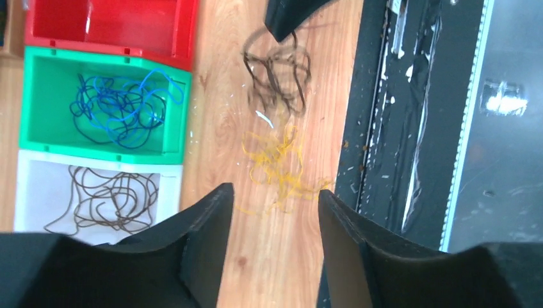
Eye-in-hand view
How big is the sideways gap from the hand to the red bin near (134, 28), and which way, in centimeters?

20.5cm left

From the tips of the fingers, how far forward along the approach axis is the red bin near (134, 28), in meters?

Around 0.301m

